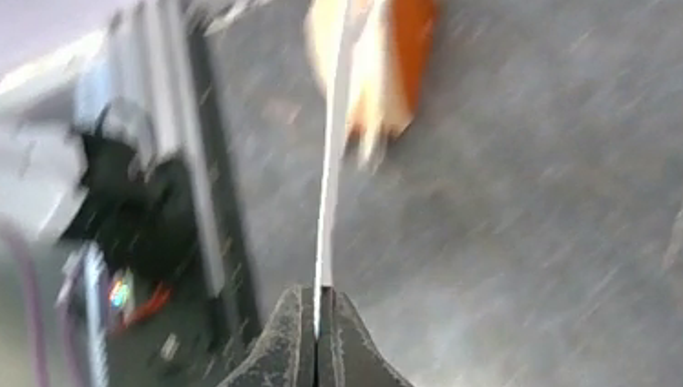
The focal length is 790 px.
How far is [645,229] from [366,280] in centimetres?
20.5

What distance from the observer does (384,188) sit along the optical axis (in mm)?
635

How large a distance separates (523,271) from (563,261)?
0.094 ft

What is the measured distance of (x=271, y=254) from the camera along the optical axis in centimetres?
64.6

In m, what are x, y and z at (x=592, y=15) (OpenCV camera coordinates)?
(0.202, -0.143, 0.639)

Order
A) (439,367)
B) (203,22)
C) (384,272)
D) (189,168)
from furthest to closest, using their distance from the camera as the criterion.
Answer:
(203,22) → (189,168) → (384,272) → (439,367)

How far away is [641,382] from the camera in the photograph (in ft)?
1.652

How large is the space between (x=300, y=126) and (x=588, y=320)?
29.7cm

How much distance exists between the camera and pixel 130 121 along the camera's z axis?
0.769m

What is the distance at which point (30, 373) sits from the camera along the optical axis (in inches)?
26.54

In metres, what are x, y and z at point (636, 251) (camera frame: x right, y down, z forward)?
(0.202, 0.040, 0.542)

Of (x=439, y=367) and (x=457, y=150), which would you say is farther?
(x=457, y=150)

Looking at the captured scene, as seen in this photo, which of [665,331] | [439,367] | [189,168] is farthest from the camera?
[189,168]

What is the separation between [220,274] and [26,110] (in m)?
0.338

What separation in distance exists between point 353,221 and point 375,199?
25 mm

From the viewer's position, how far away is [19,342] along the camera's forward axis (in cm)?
69.4

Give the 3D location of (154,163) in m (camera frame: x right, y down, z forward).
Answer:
(-0.171, -0.027, 0.717)

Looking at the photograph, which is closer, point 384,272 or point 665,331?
point 665,331

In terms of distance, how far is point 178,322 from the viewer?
638mm

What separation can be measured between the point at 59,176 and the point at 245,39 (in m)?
0.292

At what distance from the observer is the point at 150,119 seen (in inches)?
30.00

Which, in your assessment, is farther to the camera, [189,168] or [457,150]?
[189,168]

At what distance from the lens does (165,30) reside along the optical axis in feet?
2.658
